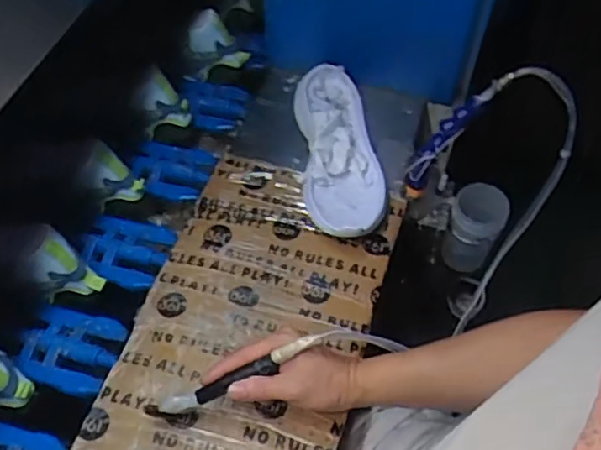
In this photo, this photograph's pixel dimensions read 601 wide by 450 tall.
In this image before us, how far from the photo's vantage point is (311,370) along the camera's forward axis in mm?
575

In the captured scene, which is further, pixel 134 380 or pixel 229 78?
pixel 229 78

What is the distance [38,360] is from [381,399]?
1.274ft

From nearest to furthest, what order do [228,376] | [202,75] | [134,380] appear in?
[228,376]
[134,380]
[202,75]

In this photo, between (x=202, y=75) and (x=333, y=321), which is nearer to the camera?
(x=333, y=321)

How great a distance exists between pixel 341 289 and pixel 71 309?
321mm

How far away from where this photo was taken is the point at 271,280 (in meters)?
0.71

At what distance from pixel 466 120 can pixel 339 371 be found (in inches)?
13.08

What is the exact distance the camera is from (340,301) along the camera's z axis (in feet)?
2.30

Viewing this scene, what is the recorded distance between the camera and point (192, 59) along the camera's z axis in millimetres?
922

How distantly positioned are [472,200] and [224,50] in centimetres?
42.2

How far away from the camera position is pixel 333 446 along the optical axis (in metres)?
0.61

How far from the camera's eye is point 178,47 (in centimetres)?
89.1

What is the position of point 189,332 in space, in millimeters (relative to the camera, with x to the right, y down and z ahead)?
(-121, 118, 676)

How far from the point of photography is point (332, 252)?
2.410 feet

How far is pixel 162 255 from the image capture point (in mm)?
768

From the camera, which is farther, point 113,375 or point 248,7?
point 248,7

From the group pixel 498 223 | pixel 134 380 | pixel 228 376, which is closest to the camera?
pixel 228 376

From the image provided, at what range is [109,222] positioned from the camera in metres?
0.81

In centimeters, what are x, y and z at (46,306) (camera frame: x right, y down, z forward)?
(-30.0, 9.6, 73.0)

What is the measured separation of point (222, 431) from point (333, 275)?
21.4 cm

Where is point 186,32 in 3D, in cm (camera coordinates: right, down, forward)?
(-16.1, -27.1, 87.1)

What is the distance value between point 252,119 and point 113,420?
0.48m
